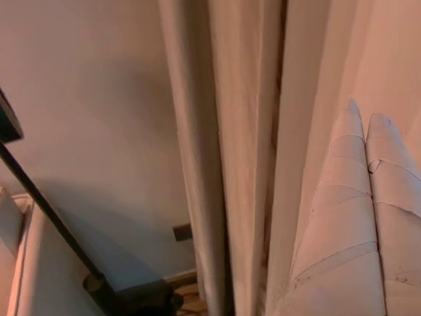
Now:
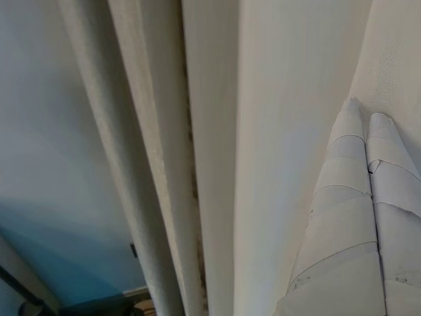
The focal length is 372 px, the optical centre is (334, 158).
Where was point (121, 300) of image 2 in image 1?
[161, 286]
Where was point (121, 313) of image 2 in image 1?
[163, 298]
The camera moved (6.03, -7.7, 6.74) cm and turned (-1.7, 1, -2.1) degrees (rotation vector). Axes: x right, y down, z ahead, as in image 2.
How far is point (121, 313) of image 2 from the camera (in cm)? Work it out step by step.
In image 1: (163, 298)
Lens distortion: too large to triangulate
Estimated depth ≈ 109.6 cm
